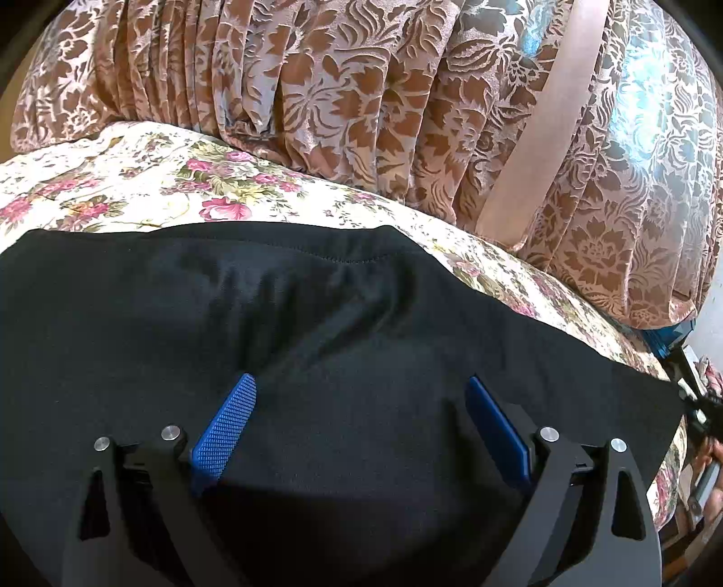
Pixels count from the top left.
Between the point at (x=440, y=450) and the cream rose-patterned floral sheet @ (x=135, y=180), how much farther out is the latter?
126 millimetres
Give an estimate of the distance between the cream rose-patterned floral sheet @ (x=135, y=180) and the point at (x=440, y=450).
386 millimetres
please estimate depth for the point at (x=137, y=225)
174 millimetres
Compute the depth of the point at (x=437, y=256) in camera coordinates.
329 millimetres
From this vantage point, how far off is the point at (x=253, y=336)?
120 millimetres
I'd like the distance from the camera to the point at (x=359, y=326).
137 millimetres
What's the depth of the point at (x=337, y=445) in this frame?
94 millimetres
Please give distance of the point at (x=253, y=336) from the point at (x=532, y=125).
525 millimetres
